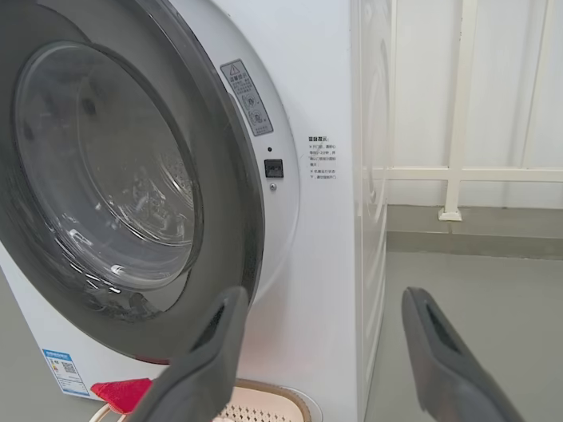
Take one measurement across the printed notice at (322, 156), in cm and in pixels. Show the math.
True size ~ 4.5 cm
Edge pixels: (322, 136), (322, 179)
Size in pixels = 179 - 136 = 43 px
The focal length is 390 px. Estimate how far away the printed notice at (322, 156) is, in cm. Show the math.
Depth = focal length * true size / size in pixels = 390 * 4.5 / 43 = 40.8 cm
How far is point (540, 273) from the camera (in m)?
1.13
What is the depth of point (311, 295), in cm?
51.1
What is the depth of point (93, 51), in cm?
43.4
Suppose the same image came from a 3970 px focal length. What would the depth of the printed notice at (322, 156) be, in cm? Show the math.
Depth = focal length * true size / size in pixels = 3970 * 4.5 / 43 = 415.5 cm
